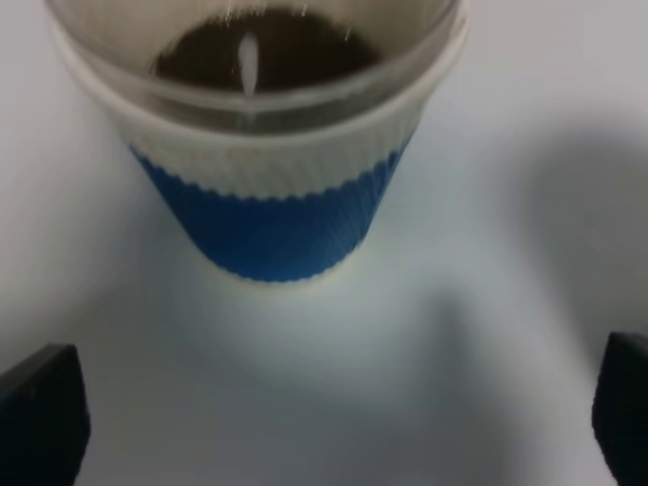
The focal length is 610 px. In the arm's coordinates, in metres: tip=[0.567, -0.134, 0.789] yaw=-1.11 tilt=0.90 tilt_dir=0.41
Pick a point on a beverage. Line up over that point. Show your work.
Beverage: at (264, 46)
Going straight down, the gripper lands at: (329, 450)
Error right in the image ≈ -0.019 m
Error up in the image ≈ 0.093 m
Image right, in the arm's axes = (cos(yaw), sin(yaw)) = (cos(-1.11), sin(-1.11)) = (0.445, -0.896)
Image up, in the arm's axes = (-sin(yaw), cos(yaw)) = (0.896, 0.445)
Move = error right × image right + error up × image up = -0.019 × (0.445, -0.896) + 0.093 × (0.896, 0.445) = (0.075, 0.058) m
New position = tip + move = (0.567, -0.134) + (0.075, 0.058) = (0.642, -0.076) m
Length of the move = √(0.075² + 0.058²) = 0.095 m
Already lined up (within 0.02 m)? 0.095 ≥ 0.02, so no
